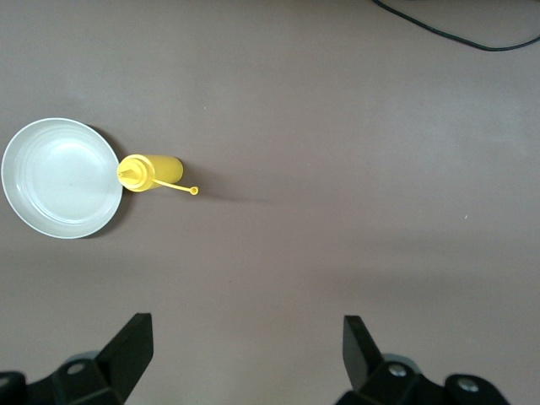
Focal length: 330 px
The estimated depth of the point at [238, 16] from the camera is 51.6 centimetres.
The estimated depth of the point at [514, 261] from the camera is 57.5 centimetres.
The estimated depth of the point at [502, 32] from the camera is 51.8 centimetres.
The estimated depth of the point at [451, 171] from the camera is 55.2 centimetres.
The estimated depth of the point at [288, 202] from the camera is 56.0 centimetres.
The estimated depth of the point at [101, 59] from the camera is 52.7 centimetres.
